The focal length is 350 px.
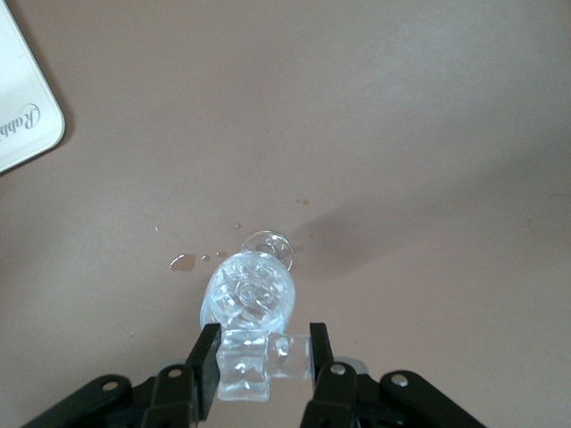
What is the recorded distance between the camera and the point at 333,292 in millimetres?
455

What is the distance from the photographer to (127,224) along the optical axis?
1.499 feet

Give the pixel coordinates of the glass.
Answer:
[251,299]

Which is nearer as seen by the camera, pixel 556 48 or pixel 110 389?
pixel 110 389

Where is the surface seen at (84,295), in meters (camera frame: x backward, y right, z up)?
(-0.474, -0.281, -0.111)

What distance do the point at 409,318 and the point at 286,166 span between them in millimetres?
258

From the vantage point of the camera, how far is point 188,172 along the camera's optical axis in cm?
44.4

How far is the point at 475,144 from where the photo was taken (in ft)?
1.387

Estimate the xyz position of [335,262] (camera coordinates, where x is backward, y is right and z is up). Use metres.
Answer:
(-0.450, 0.063, -0.061)

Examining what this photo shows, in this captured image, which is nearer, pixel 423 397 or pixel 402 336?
pixel 423 397

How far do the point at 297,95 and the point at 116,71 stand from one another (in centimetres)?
23.0

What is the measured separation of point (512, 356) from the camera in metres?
0.457

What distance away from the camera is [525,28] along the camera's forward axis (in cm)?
40.2

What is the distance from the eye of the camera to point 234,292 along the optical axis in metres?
0.161

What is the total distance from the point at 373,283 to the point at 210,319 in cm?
33.1

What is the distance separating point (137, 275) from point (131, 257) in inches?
1.06

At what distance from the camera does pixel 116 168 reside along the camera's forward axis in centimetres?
44.8
